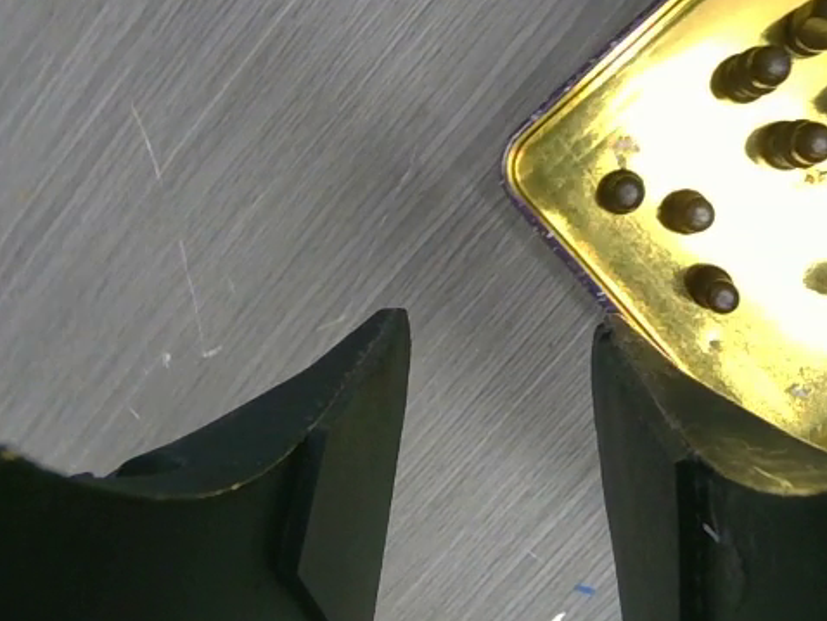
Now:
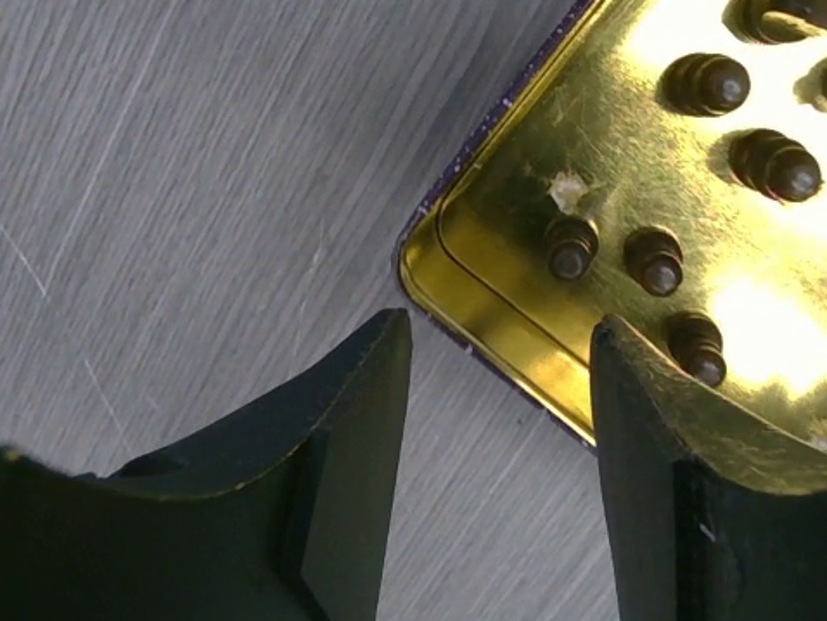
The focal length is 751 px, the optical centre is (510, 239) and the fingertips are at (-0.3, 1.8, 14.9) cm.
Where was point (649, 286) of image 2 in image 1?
[687, 222]
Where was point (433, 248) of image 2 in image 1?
[529, 157]
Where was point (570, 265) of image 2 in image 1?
[628, 195]
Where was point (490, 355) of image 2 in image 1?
[565, 245]
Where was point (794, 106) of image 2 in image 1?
[813, 112]
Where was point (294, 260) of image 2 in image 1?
[385, 177]
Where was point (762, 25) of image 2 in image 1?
[800, 34]
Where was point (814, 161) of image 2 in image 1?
out of view
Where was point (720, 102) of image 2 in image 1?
[767, 75]
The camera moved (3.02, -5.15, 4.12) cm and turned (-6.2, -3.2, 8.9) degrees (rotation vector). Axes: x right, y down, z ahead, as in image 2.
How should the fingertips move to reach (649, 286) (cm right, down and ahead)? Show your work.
Same point in image 1: (687, 222)
Lens distortion: small
Without the rotation = (687, 222) rotated by (6.2, 3.2, -8.9) degrees = (723, 108)
Disparity in y = 108 - 286 = -178 px
Pixels from centre = 108 - 239 = -131 px
Depth = (focal length * move down - pixels from centre * move ahead) / disparity = (751 * (-5.15) - (-131) * 4.12) / (-178) = (-3867.65 - (-539.72)) / (-178) = -3327.93 / (-178) = 18.7 cm
Right of the camera = (x - centre x) * depth / focal length = (649 - 510) * 18.7 / 751 = 3.5 cm
Down from the camera = (y - centre y) * depth / focal length = (286 - 239) * 18.7 / 751 = 1.2 cm
Offset = (right, down, depth) - fingertips = (3.5, 1.2, 18.7) - (-0.3, 1.8, 14.9) = (3.8, -0.6, 3.8) cm
Is that point where the fingertips would close? no
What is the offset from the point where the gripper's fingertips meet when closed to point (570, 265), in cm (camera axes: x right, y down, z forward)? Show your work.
Same point in image 1: (628, 195)
Lens distortion: small
Without the rotation = (628, 195) rotated by (6.2, 3.2, -8.9) degrees = (658, 90)
Disparity in y = 90 - 265 = -175 px
Pixels from centre = 90 - 239 = -149 px
Depth = (focal length * move down - pixels from centre * move ahead) / disparity = (751 * (-5.15) - (-149) * 4.12) / (-175) = (-3867.65 - (-613.88)) / (-175) = -3253.77 / (-175) = 18.6 cm
Right of the camera = (x - centre x) * depth / focal length = (570 - 510) * 18.6 / 751 = 1.5 cm
Down from the camera = (y - centre y) * depth / focal length = (265 - 239) * 18.6 / 751 = 0.6 cm
Offset = (right, down, depth) - fingertips = (1.5, 0.6, 18.6) - (-0.3, 1.8, 14.9) = (1.8, -1.2, 3.7) cm
Is that point where the fingertips would close? no
